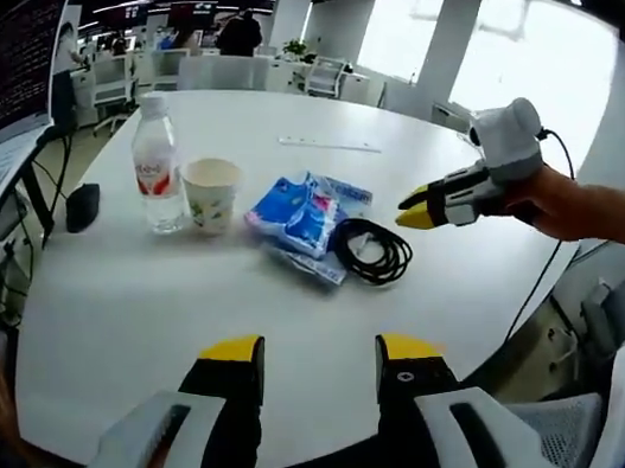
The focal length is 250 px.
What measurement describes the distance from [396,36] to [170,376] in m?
4.45

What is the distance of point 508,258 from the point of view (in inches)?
16.16

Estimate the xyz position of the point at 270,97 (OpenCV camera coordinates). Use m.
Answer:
(-0.172, -0.551, 0.900)

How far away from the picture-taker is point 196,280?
25.1 centimetres

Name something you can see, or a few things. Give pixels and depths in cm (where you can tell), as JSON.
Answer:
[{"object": "water bottle", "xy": [158, 166]}, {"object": "computer mouse", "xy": [82, 206]}, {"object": "table", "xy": [147, 313], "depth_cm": 20.5}, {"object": "paper cup", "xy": [211, 193], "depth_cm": 25.6}, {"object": "coiled cable", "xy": [372, 251]}, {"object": "tissue packs", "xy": [299, 215], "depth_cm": 30.7}]

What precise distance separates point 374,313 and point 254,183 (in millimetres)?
282

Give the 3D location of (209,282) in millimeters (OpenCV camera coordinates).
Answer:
(-112, 53, 253)

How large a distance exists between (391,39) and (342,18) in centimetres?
180.9

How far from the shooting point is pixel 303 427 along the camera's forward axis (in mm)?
165

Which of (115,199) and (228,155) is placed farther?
(228,155)

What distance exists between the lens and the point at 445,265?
354 millimetres

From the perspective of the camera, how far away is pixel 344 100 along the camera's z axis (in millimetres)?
3179

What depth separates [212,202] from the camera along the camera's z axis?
0.27 metres

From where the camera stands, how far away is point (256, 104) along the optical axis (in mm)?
788

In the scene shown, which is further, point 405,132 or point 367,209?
point 405,132

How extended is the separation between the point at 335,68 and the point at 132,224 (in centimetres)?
347.9

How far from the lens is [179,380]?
16.9cm
